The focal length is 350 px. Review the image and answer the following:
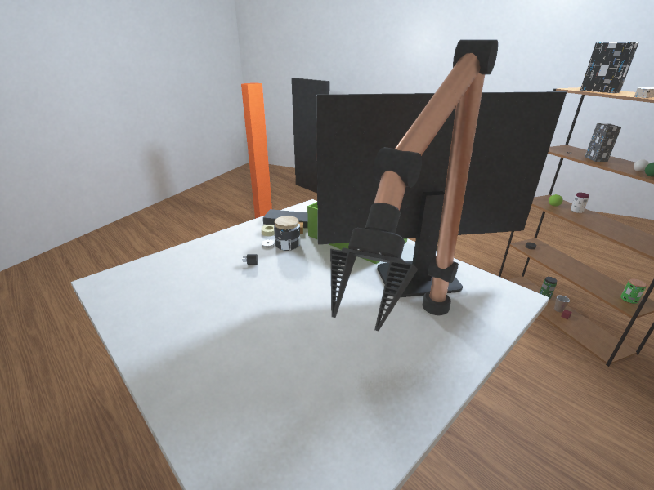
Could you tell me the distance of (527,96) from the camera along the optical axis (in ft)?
2.762

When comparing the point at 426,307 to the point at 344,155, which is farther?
the point at 426,307

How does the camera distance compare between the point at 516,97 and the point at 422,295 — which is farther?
the point at 422,295

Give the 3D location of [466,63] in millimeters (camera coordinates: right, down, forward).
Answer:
(230, -300, 582)

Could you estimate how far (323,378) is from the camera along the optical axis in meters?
0.744

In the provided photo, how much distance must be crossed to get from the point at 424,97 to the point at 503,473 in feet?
4.821

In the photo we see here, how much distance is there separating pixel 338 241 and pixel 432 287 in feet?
0.900

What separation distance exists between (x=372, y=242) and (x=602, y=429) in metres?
1.776

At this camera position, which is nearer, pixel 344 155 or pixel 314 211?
pixel 344 155

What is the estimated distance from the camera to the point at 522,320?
90.5cm

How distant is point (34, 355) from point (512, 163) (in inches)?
96.79

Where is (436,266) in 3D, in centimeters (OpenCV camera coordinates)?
(27.1, 5.3, 86.9)

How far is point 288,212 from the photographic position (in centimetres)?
141.5

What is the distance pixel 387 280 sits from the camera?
49.5 centimetres

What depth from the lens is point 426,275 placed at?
1.029 m

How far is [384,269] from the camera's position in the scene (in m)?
1.094

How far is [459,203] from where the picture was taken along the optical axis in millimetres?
755

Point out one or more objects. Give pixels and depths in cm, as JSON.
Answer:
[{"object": "jar", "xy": [287, 233], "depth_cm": 117.0}, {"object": "monitor", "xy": [491, 176], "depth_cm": 93.2}]
